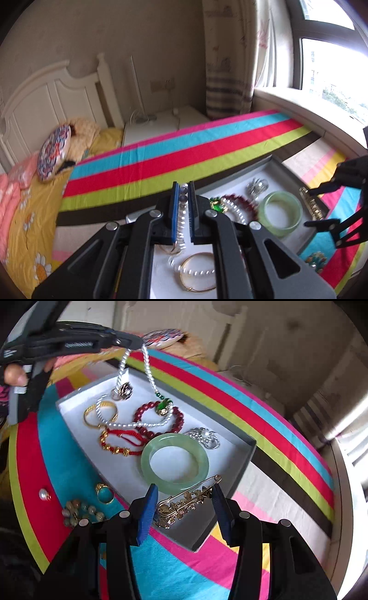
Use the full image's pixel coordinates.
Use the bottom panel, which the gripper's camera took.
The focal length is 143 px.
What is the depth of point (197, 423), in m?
0.226
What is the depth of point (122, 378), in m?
0.255
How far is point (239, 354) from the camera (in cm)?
79.0
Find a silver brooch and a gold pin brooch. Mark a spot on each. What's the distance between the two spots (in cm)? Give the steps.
Silver brooch: pixel (207, 437), depth ≈ 20.0 cm
Gold pin brooch: pixel (184, 499), depth ≈ 12.0 cm
Offset in the image plane ≈ 7.1 cm
Depth offset = 20.0 - 12.0 = 8.0 cm
Total distance = √(offset in the image plane² + depth offset²) = √(7.1² + 8.0²) = 10.7 cm
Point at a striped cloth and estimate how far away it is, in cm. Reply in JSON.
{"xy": [230, 398], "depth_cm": 31.9}
